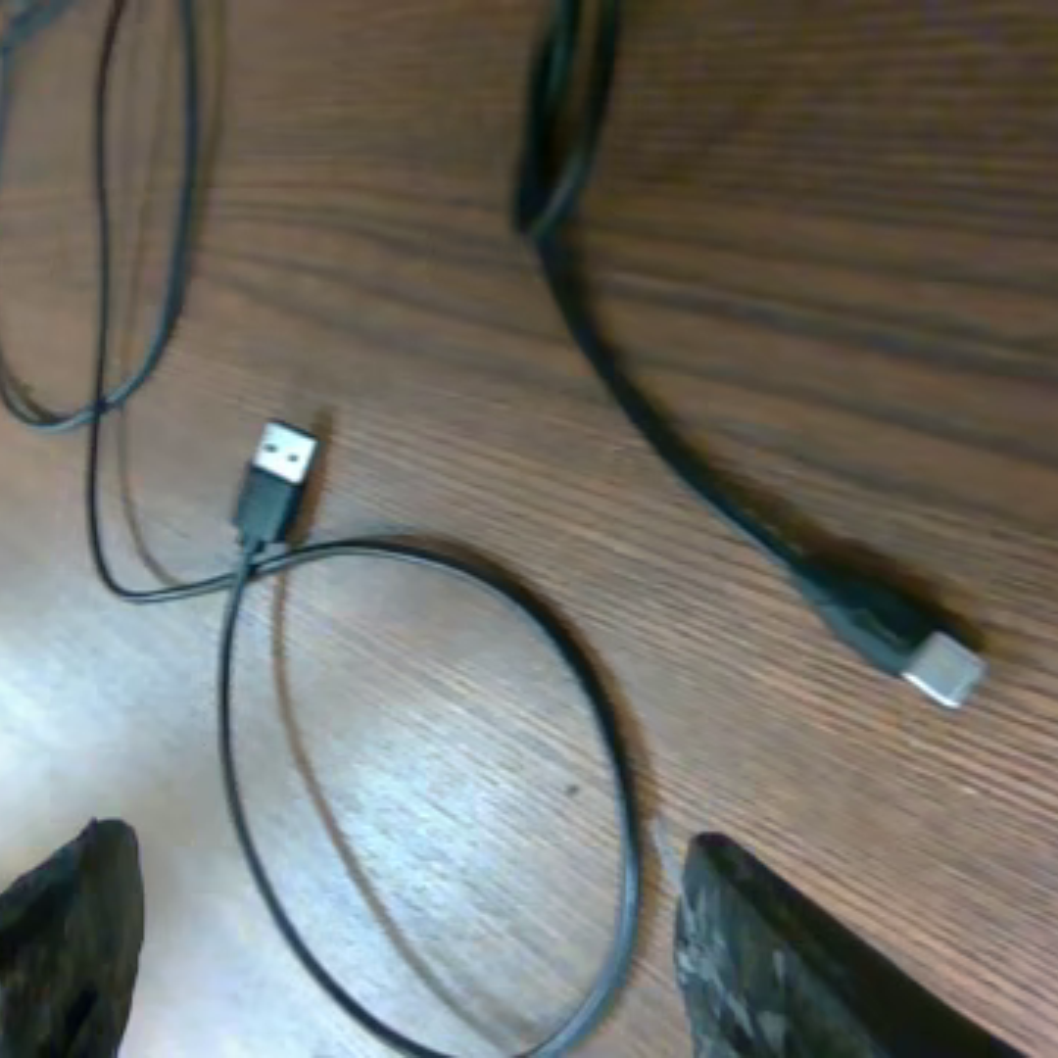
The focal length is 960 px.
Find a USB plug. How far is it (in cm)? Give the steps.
Position in the image: (271, 489)
Edge pixels: (254, 546), (293, 429)
Size in pixels = √((293 − 254)² + (546 − 429)²) = 123 px
True size ≈ 3.2 cm
Depth = focal length × true size / size in pixels = 960 × 3.2 / 123 = 25.0 cm
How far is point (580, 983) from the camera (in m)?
0.185
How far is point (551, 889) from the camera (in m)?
0.189
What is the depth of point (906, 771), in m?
0.139
